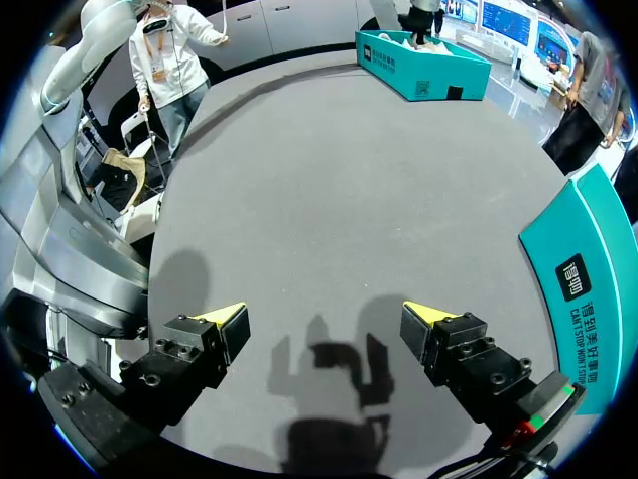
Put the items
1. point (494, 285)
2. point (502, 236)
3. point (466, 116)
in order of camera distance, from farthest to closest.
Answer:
point (466, 116) > point (502, 236) > point (494, 285)

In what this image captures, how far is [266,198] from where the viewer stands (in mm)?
327

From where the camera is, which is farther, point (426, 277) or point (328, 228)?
point (328, 228)

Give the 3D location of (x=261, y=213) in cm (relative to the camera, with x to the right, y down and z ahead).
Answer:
(-8.7, -3.9, 31.5)

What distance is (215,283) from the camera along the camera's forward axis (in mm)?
272

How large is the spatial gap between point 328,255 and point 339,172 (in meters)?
0.14

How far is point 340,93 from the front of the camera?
464 millimetres

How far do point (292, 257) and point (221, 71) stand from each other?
2578 millimetres

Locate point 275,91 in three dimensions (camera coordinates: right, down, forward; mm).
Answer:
(-136, -450, 530)

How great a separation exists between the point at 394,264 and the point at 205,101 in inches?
34.45

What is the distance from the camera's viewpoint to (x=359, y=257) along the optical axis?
26.1 centimetres

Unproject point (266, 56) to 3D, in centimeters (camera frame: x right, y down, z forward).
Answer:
(-60.7, -201.8, 168.1)

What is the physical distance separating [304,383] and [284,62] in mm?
1098

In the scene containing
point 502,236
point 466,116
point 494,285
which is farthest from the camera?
point 466,116

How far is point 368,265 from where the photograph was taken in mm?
254

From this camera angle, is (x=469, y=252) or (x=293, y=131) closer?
(x=469, y=252)

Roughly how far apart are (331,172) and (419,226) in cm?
16.1

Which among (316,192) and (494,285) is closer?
(494,285)

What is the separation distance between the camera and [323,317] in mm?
234

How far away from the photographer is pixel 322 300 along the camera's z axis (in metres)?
0.24

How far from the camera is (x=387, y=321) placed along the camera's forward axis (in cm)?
22.0

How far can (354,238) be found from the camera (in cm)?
27.3

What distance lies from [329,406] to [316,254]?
189 millimetres
